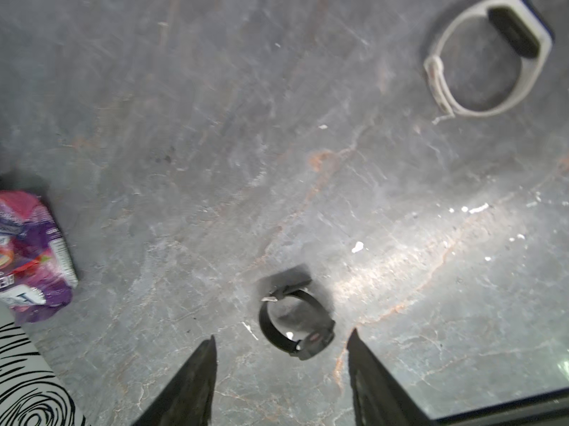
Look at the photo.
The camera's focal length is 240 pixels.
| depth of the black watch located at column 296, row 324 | 24.9 cm |
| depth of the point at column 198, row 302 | 26.7 cm |
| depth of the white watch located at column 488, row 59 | 17.5 cm |
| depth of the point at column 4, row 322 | 37.4 cm |
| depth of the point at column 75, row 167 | 26.1 cm |
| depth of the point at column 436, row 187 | 19.9 cm |
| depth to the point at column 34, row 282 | 26.0 cm |
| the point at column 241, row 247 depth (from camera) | 24.3 cm |
